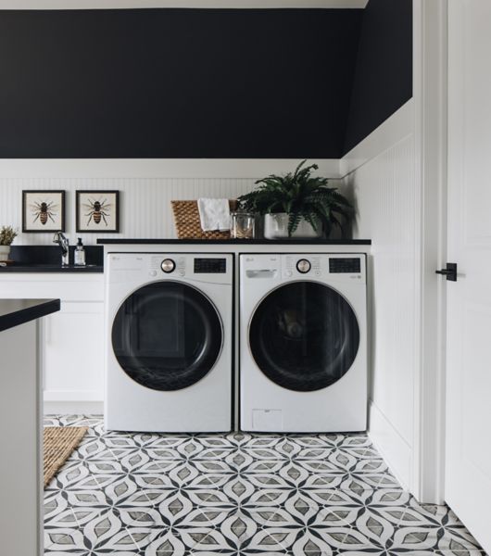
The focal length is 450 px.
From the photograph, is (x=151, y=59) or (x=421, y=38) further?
(x=151, y=59)

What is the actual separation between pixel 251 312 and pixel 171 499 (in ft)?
3.05

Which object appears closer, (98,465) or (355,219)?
(98,465)

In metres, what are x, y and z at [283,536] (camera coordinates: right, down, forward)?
(0.13, 0.86, 1.51)

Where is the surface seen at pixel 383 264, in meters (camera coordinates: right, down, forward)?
(0.66, -0.06, 2.15)

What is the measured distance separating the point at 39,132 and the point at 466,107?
2.61m

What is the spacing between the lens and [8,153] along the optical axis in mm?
3066

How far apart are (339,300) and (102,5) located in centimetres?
214

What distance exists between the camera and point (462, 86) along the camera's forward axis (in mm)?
1520

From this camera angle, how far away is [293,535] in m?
1.51

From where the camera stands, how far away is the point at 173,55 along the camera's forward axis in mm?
2715

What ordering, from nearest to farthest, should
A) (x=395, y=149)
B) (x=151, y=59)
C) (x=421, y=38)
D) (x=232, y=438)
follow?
1. (x=421, y=38)
2. (x=395, y=149)
3. (x=232, y=438)
4. (x=151, y=59)

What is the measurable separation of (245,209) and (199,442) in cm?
136

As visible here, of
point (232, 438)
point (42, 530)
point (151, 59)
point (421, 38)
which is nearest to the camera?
point (42, 530)

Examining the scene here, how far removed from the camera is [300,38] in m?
2.66

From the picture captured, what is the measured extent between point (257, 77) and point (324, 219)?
0.96 metres

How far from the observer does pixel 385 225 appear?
6.89 feet

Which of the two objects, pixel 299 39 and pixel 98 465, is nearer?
pixel 98 465

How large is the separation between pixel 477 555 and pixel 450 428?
39 cm

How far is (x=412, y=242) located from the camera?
175 cm

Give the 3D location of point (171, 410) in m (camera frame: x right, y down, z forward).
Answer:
(-0.37, 0.67, 2.30)

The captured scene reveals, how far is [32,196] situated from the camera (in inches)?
122

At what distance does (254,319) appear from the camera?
2.29 metres
